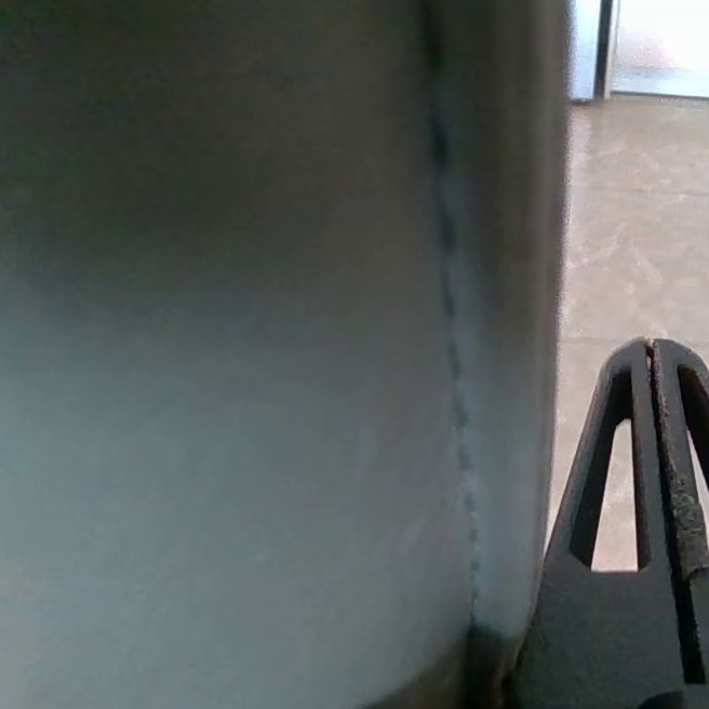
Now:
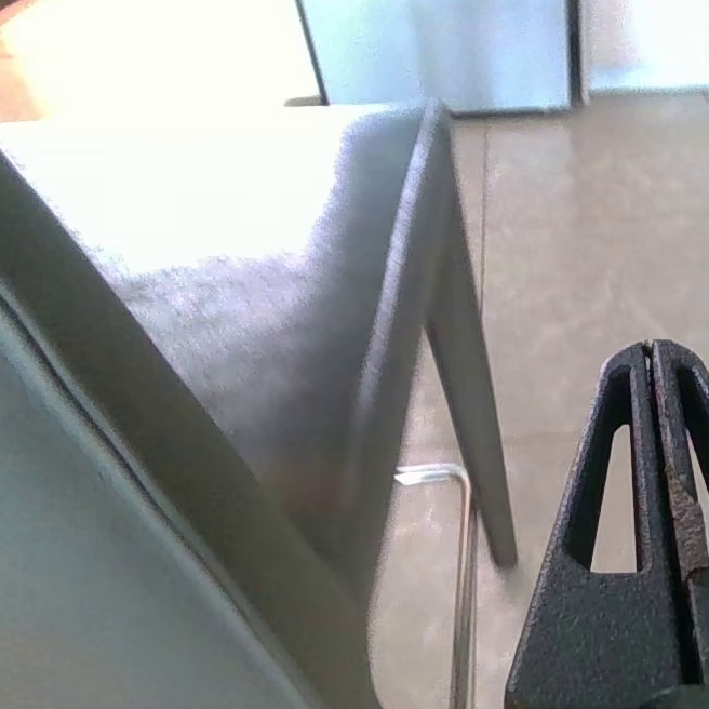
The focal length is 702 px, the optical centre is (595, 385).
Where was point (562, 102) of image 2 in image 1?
[587, 95]
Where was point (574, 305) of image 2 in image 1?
[586, 249]
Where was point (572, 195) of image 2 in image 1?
[590, 168]
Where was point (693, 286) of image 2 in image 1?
[688, 247]
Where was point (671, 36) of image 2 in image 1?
[687, 48]
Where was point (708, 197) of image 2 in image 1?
[707, 182]
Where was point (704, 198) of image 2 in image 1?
[703, 183]
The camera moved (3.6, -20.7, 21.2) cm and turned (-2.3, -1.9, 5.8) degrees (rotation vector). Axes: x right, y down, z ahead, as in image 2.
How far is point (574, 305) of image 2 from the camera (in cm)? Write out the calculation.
Same point in image 1: (586, 249)
Lens distortion: small
Without the rotation = (586, 249) rotated by (2.3, 1.9, -5.8) degrees = (594, 220)
Disparity in y = 220 − 305 = -85 px
Pixels from centre = 220 − 385 = -165 px
Depth = (focal length × move down − pixels from centre × move ahead) ÷ disparity = (702 × (-20.7) − (-165) × 21.2) ÷ (-85) = (-14531.4 − (-3498)) ÷ (-85) = -11033.4 ÷ (-85) = 129.8 cm
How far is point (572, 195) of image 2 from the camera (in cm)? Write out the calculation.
Same point in image 1: (590, 168)
Lens distortion: small
Without the rotation = (590, 168) rotated by (2.3, 1.9, -5.8) degrees = (590, 137)
Disparity in y = 137 − 195 = -58 px
Pixels from centre = 137 − 385 = -248 px
Depth = (focal length × move down − pixels from centre × move ahead) ÷ disparity = (702 × (-20.7) − (-248) × 21.2) ÷ (-58) = (-14531.4 − (-5257.6)) ÷ (-58) = -9273.8 ÷ (-58) = 159.9 cm
